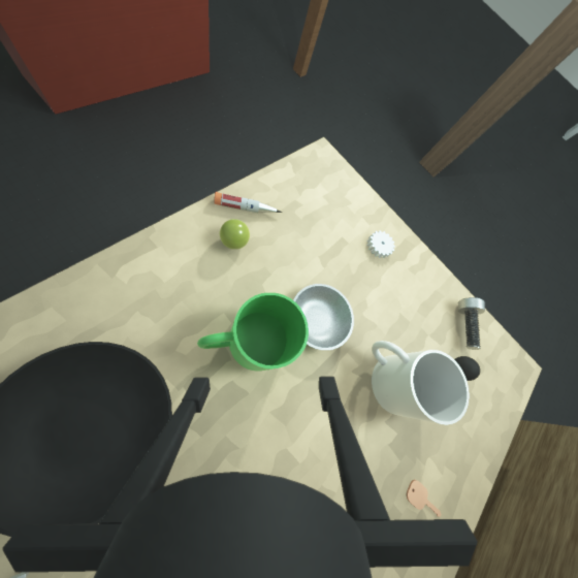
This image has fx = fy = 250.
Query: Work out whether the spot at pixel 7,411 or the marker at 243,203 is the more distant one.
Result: The marker at 243,203
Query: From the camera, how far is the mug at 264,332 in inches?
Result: 13.7 in
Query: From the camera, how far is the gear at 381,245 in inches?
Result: 17.5 in
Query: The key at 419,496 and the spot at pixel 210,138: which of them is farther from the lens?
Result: The spot at pixel 210,138
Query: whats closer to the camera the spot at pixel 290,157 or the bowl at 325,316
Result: The bowl at 325,316
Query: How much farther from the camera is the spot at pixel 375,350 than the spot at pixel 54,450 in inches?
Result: 3.9 in
